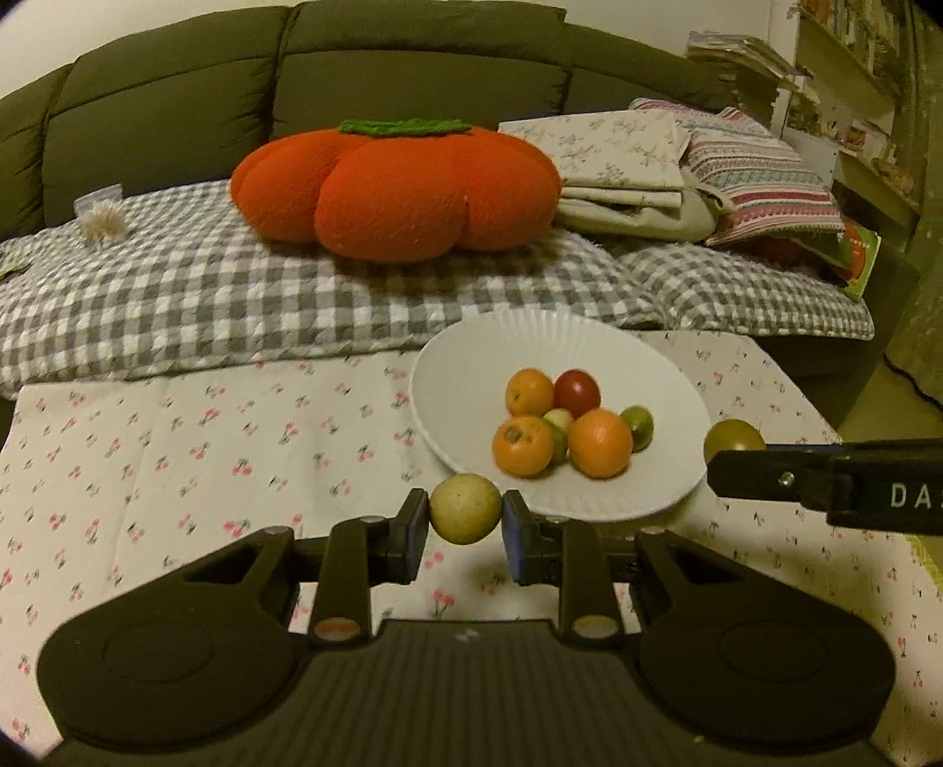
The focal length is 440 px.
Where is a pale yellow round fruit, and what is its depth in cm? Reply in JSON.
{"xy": [466, 501], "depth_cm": 14.3}
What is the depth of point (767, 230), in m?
0.502
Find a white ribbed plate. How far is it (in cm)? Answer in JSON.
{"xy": [463, 369], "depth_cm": 32.1}
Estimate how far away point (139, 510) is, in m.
0.221
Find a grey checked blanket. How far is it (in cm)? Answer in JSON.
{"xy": [191, 294], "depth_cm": 32.5}
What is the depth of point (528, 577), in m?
0.104
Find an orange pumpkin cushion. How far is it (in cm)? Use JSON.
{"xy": [398, 198], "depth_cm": 32.3}
